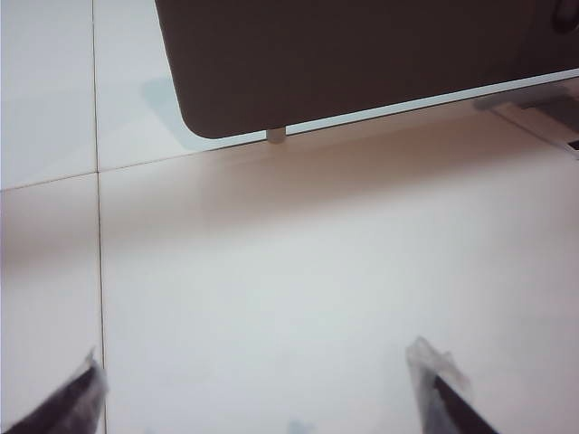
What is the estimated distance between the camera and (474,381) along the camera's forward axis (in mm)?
293

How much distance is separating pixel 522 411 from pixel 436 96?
0.41 m

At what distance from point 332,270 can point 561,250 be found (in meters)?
0.21

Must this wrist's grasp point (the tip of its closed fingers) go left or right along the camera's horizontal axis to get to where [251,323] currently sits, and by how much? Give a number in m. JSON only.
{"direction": "left", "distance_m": 0.027}

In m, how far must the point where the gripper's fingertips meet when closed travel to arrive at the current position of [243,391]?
0.21

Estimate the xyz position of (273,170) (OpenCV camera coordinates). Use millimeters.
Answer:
(-26, -53, 455)

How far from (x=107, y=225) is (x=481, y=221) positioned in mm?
362

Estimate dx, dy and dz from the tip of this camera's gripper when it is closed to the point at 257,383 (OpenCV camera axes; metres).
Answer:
(-0.019, 0.079, 0.196)

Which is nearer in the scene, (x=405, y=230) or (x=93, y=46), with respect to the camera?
(x=405, y=230)

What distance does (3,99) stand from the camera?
55.8 cm

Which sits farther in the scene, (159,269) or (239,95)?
(239,95)

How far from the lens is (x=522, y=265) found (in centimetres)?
36.4

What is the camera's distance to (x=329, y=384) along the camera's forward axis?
291 millimetres

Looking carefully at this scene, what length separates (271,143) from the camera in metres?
0.49

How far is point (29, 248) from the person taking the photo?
37.7 cm

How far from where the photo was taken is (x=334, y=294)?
34.3 centimetres

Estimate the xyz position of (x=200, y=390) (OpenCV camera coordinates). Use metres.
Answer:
(-0.068, 0.120, 0.288)

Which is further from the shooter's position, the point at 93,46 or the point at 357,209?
the point at 93,46

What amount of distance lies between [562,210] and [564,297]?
110 mm

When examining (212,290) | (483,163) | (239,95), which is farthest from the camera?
(483,163)

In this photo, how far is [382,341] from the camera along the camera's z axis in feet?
1.03

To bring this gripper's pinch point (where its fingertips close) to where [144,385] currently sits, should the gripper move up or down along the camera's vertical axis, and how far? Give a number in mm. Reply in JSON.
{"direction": "down", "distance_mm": 80}

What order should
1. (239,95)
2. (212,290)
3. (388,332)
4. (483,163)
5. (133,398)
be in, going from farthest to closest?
(483,163) → (239,95) → (212,290) → (388,332) → (133,398)

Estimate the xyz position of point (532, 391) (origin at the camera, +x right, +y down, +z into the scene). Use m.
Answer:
(0.164, 0.121, 0.287)

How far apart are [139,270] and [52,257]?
83 mm

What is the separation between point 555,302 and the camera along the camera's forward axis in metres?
0.34

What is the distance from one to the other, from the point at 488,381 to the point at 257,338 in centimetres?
16.9
